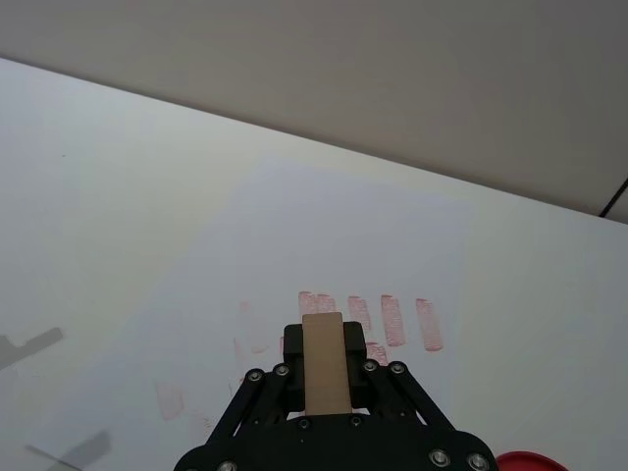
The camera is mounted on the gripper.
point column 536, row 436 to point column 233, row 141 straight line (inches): 14.3
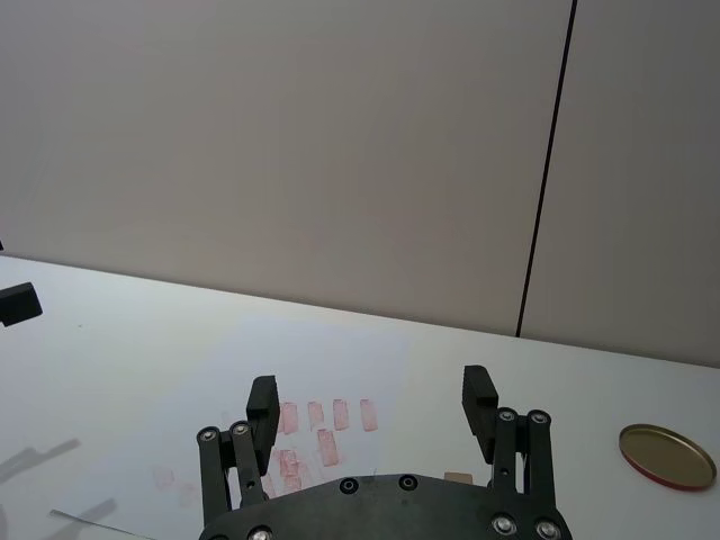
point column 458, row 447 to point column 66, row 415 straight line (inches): 13.7
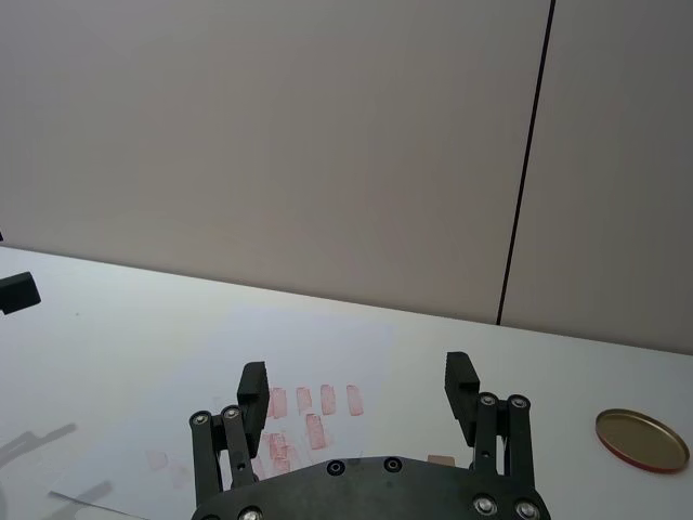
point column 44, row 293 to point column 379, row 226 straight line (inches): 18.5
